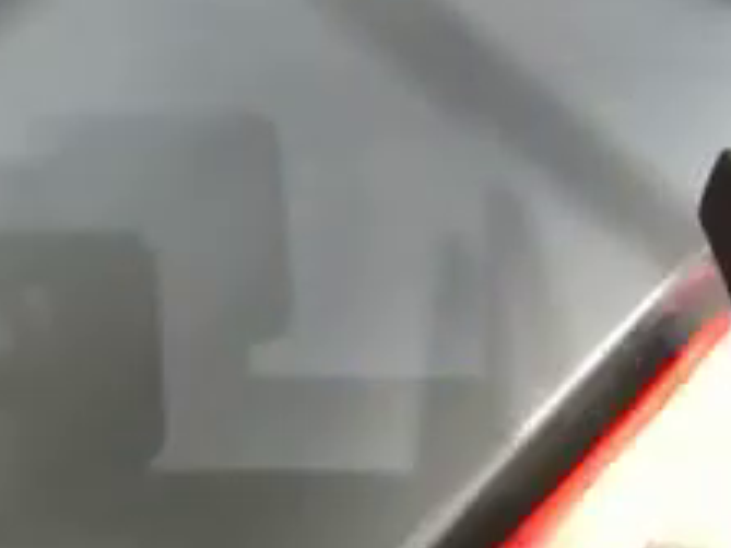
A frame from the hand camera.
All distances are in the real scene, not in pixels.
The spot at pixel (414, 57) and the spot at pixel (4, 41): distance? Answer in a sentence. It's about 3 in.
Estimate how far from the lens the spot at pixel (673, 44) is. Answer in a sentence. The camera is 9 in from the spot at pixel (673, 44).
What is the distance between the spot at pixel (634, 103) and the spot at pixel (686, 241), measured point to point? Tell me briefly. Close to 1 in.
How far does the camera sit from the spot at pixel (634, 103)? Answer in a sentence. Its depth is about 9 in.
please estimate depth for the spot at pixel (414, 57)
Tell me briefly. About 9 in.
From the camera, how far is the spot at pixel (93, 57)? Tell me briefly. Somewhere near 9 in.
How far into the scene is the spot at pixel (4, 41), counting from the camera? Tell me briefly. Roughly 9 in from the viewpoint.
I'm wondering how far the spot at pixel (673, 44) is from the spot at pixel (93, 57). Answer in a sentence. I'd say 5 in.
